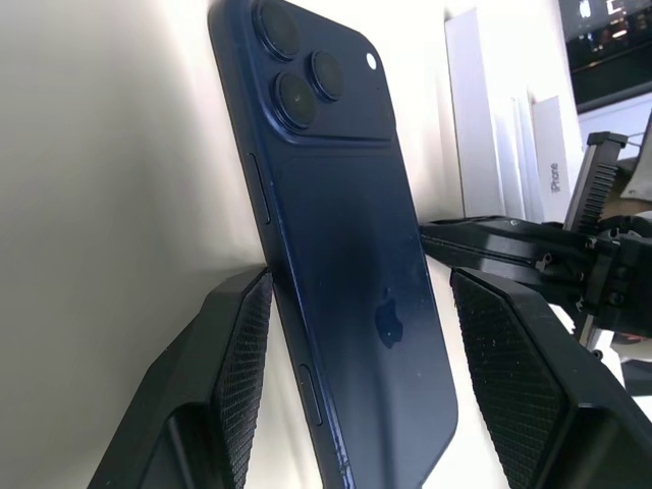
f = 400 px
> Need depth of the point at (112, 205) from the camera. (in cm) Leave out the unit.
8.0
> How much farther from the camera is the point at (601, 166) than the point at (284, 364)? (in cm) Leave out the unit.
7.1
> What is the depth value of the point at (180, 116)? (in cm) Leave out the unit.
9.4
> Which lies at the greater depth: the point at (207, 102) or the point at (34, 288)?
point at (207, 102)
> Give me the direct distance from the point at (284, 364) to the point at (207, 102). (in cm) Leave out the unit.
7.0
